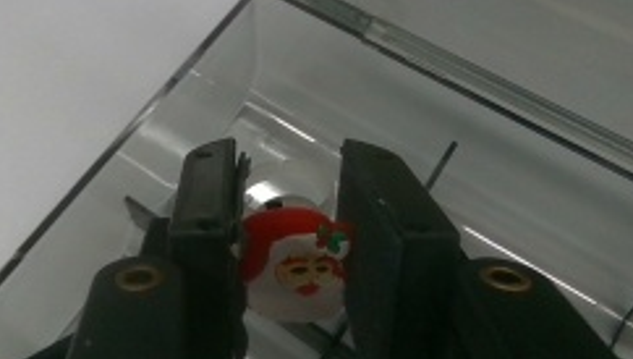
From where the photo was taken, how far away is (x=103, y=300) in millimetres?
64

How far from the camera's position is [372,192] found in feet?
0.276

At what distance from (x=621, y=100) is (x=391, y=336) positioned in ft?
0.492

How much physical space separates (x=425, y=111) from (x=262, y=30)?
0.049m

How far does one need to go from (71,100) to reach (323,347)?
10.9 centimetres

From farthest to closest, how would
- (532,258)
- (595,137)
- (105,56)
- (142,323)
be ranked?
1. (105,56)
2. (532,258)
3. (595,137)
4. (142,323)

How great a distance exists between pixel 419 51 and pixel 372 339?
0.083 meters

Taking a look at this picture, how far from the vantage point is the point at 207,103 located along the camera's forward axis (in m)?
0.149

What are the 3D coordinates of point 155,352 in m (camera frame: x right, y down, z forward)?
(-0.016, 0.017, 0.056)

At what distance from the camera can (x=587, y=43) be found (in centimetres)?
20.2

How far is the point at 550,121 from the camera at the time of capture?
0.452 feet

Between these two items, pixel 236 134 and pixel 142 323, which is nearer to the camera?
pixel 142 323

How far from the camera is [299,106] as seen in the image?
6.75 inches

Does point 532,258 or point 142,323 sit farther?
point 532,258

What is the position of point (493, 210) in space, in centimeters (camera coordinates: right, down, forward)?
(4.7, 0.8, 16.4)

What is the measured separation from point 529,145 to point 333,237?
80 millimetres

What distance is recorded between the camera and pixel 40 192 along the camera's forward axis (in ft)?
0.527

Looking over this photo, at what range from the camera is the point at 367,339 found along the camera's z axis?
8.3 cm

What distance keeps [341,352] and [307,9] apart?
0.087 m

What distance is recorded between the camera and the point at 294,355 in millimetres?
147

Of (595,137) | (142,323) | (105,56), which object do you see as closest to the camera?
(142,323)

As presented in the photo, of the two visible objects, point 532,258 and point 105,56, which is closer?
point 532,258

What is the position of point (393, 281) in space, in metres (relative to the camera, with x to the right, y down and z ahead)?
(0.009, 0.013, 0.075)
